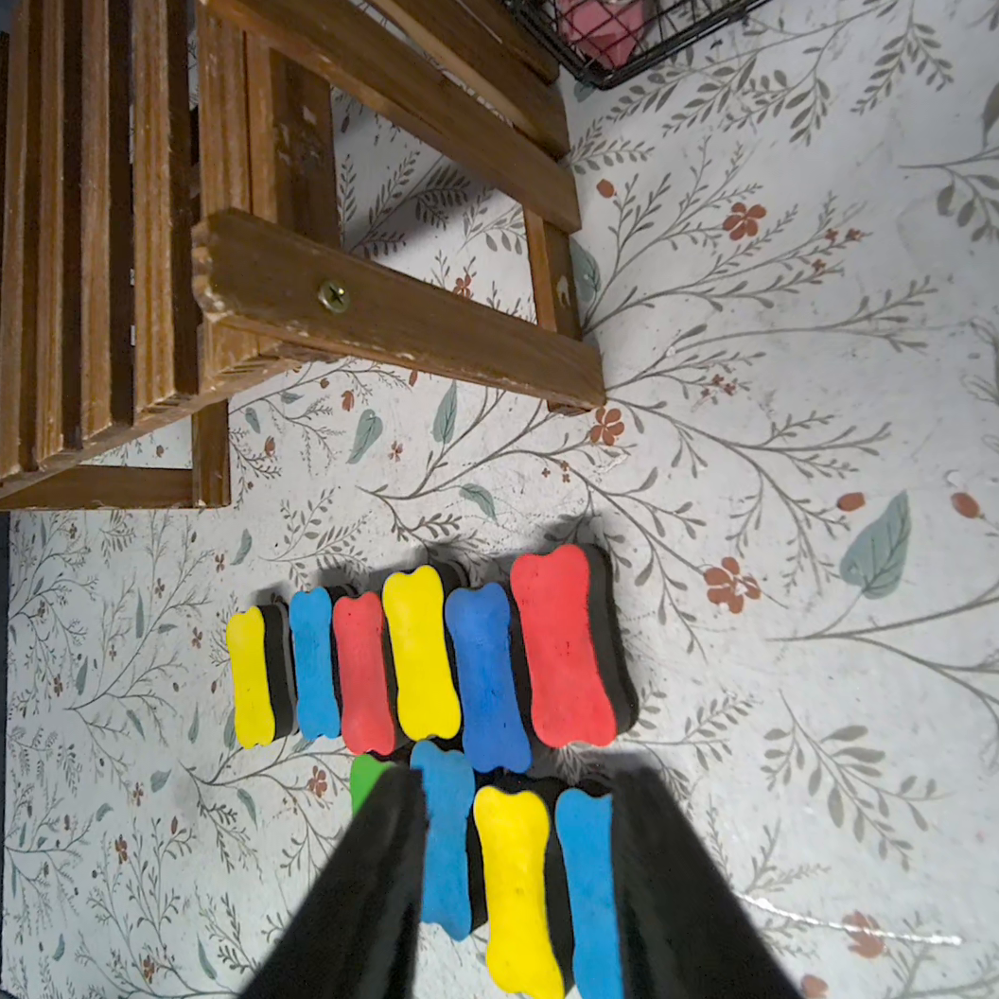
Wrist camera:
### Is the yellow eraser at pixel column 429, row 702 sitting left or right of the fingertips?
The answer is left.

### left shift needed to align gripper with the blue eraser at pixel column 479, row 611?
Yes

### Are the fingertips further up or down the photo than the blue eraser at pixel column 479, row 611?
In the photo, the fingertips appear further down.

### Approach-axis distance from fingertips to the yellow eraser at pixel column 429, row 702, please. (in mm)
The yellow eraser at pixel column 429, row 702: 146 mm.

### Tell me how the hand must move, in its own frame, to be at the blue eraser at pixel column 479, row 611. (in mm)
Using the gripper's own axes, the move from the fingertips to the blue eraser at pixel column 479, row 611 is 21 mm left, 97 mm down and 152 mm forward.

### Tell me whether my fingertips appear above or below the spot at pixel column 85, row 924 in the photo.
The fingertips appear above the spot at pixel column 85, row 924 in the photo.

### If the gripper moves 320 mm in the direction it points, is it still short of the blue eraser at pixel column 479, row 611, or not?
No

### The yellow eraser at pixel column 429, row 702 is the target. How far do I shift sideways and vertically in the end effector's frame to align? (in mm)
Move the gripper 44 mm left and 142 mm down.

